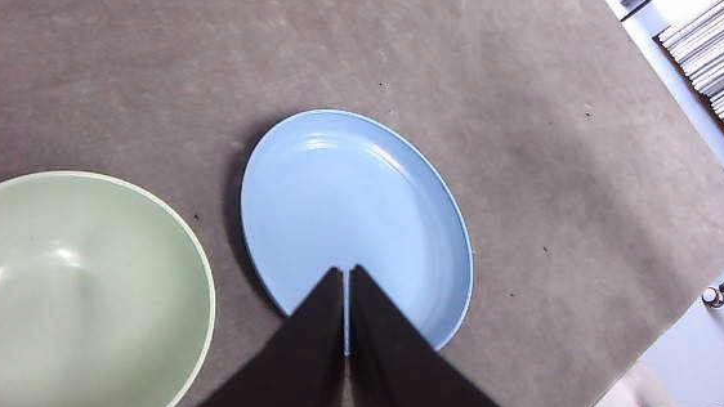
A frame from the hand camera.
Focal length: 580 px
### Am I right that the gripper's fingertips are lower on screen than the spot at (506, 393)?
Nope

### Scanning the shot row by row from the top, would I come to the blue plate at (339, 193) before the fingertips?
Yep

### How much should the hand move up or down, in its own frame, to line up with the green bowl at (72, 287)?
12.0 cm down

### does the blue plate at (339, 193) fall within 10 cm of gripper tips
Nope

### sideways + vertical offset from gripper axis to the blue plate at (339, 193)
0.7 cm to the left, 12.4 cm down

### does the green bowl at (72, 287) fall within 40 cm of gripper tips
Yep

